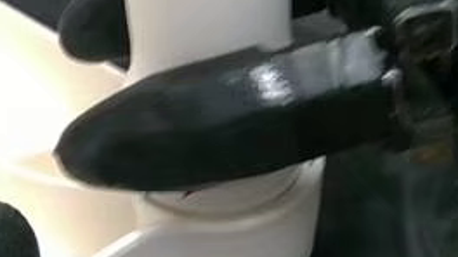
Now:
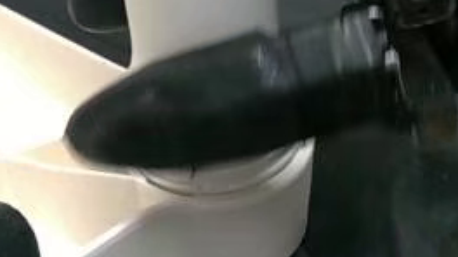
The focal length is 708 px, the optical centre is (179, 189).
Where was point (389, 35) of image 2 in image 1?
moved
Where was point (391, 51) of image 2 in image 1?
moved
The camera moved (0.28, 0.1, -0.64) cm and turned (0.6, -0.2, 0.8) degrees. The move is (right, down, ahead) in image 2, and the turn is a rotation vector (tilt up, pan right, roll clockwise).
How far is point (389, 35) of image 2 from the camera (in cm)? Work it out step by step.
Match in image 1: it moved, so can't triangulate
Estimated depth ≈ 14.0 cm
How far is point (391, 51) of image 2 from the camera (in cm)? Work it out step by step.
Match in image 1: it moved, so can't triangulate
Estimated depth ≈ 13.8 cm
